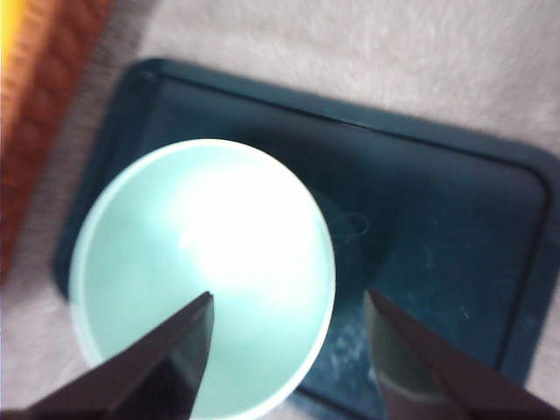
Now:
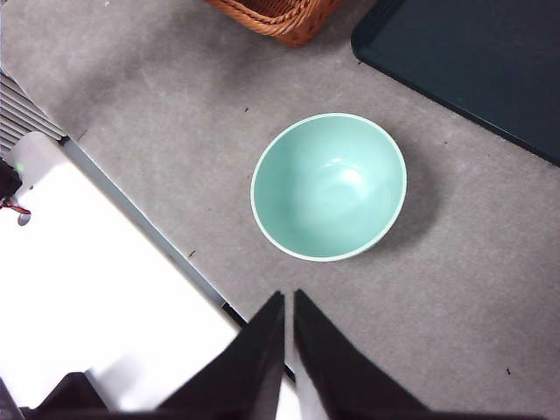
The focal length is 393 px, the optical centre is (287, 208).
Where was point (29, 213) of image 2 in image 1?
out of view
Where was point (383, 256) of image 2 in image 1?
out of view
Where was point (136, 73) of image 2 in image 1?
out of view
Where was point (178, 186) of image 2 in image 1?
out of view
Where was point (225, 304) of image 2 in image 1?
out of view
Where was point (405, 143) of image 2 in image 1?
out of view
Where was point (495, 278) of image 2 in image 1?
out of view
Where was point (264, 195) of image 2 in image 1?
out of view
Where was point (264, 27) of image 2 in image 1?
out of view
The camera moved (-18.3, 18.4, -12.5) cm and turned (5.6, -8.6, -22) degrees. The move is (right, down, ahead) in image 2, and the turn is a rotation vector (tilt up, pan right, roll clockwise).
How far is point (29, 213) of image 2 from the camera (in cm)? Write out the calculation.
Same point in image 1: out of view, so can't triangulate
Estimated depth ≈ 46.0 cm
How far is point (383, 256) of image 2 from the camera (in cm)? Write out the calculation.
Same point in image 1: out of view, so can't triangulate
Estimated depth ≈ 32.3 cm
